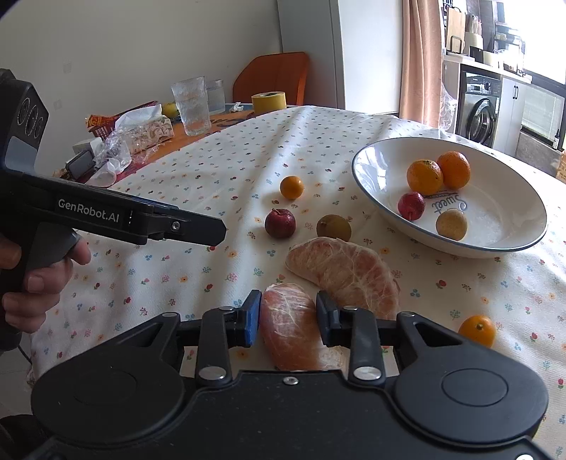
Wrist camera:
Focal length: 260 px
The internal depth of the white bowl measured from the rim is 1.3 in.
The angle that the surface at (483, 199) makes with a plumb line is 76 degrees.
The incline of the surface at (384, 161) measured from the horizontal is 41 degrees.
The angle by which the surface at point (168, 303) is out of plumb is 90 degrees.
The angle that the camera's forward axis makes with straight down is 51 degrees.
